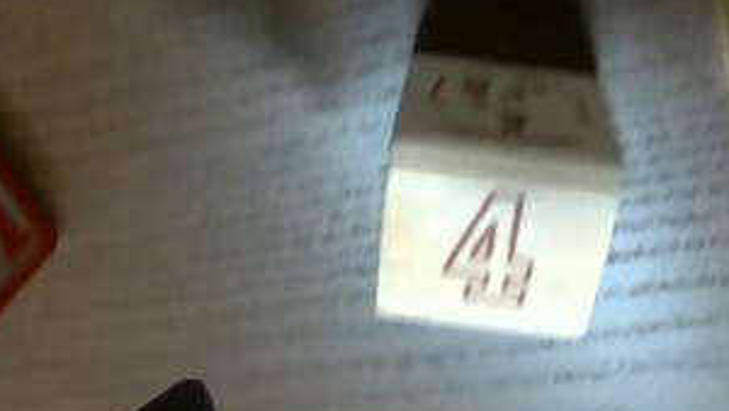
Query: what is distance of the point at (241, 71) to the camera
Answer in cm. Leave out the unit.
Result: 12.9
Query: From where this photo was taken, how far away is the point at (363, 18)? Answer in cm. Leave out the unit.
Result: 12.2
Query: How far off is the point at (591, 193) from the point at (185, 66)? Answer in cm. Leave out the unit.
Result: 7.0
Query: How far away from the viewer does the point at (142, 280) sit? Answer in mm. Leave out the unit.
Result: 155
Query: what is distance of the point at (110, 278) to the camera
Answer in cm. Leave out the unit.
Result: 15.6
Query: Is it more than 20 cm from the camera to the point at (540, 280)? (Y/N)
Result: N
